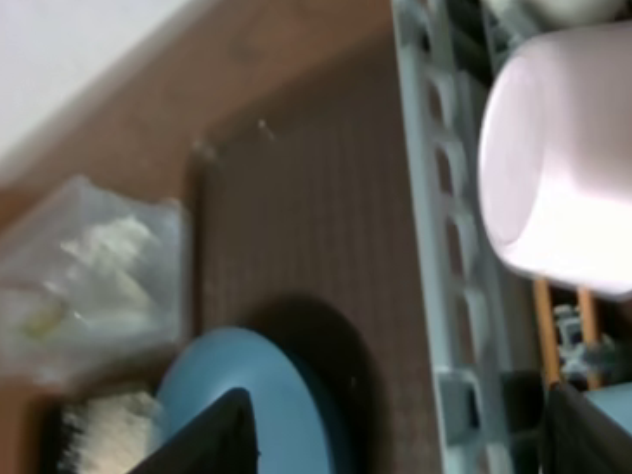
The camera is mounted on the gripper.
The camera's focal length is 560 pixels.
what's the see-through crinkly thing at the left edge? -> a clear plastic bag
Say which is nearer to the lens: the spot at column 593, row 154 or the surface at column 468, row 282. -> spot at column 593, row 154
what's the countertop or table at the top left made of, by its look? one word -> Wood
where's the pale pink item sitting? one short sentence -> It is in the grey rack on the right.
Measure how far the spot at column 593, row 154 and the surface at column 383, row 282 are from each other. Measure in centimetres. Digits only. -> 21.9
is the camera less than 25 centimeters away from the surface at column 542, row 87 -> yes
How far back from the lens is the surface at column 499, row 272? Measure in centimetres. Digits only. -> 27.6
